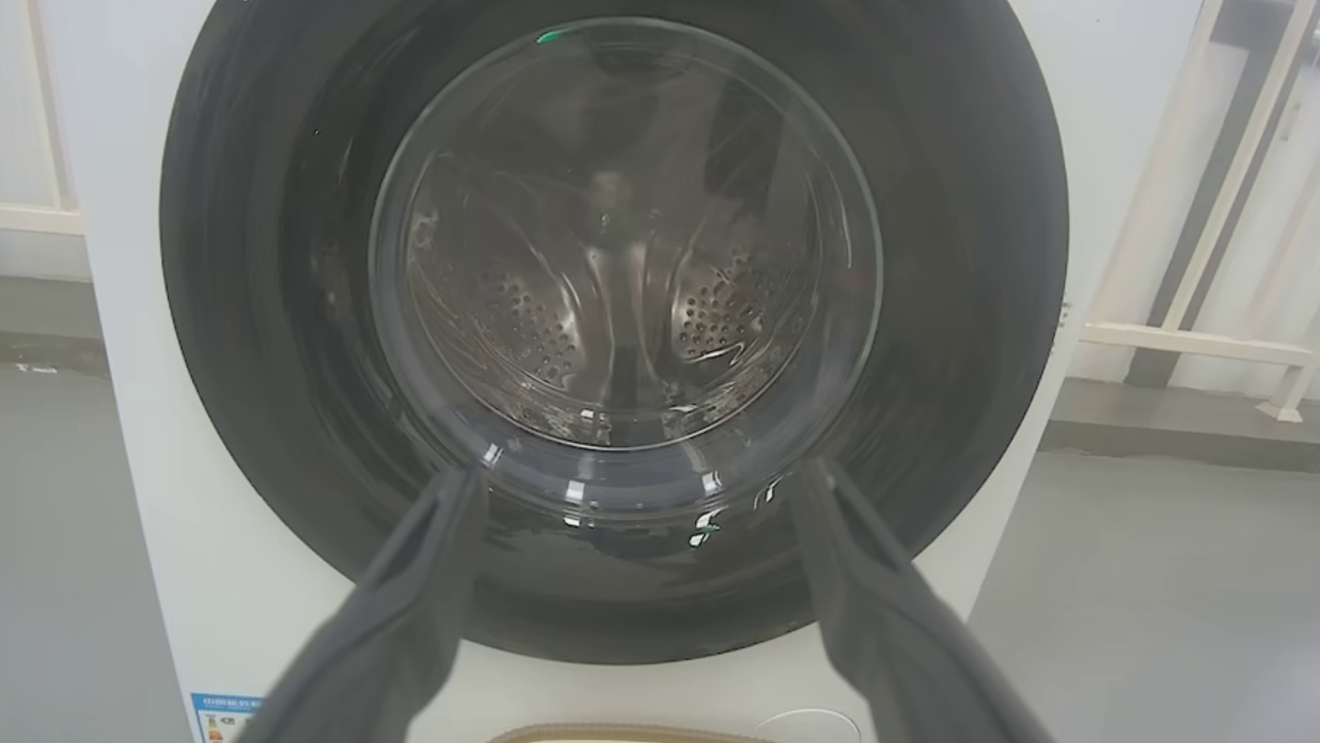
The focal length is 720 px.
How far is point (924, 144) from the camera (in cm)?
37.7
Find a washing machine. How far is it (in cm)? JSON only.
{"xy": [605, 146], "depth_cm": 41.7}
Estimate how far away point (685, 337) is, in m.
0.493
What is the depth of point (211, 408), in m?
0.403
